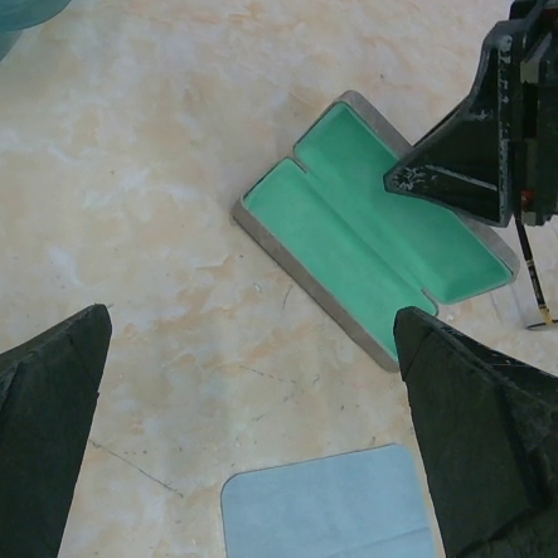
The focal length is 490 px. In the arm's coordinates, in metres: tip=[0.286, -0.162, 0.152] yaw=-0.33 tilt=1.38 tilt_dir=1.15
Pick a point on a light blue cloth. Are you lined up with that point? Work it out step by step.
Light blue cloth: pixel (353, 504)
Spot straight below the gripper: (146, 403)
Error right in the image: about 0.129 m
Error up in the image: about -0.047 m
Image right, in the arm's axes = (cos(yaw), sin(yaw)) = (cos(-0.33), sin(-0.33)) = (0.946, -0.324)
Image up, in the arm's axes = (-sin(yaw), cos(yaw)) = (0.324, 0.946)
Move = error right * image right + error up * image up = 0.129 * (0.946, -0.324) + (-0.047) * (0.324, 0.946) = (0.107, -0.086) m
Goal = tip + move = (0.286, -0.162) + (0.107, -0.086) = (0.393, -0.248) m
Length of the move = sqrt(0.107^2 + (-0.086)^2) = 0.137 m
Lined up (within 0.02 m)? 0.137 >= 0.02, so no
